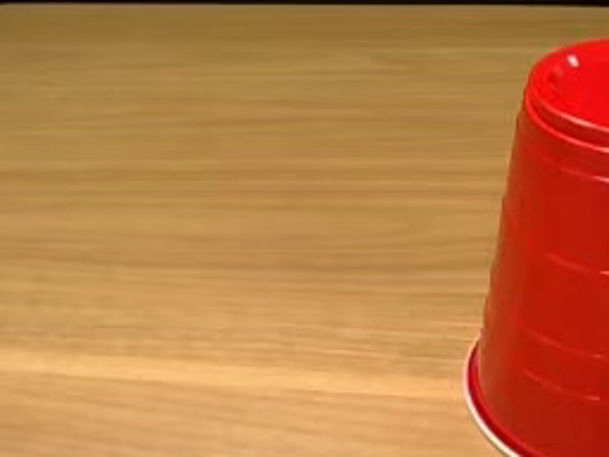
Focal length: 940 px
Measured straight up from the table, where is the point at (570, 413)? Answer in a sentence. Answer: Its height is 1 inch.
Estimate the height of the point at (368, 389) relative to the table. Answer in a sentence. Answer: It's 0 inches up.
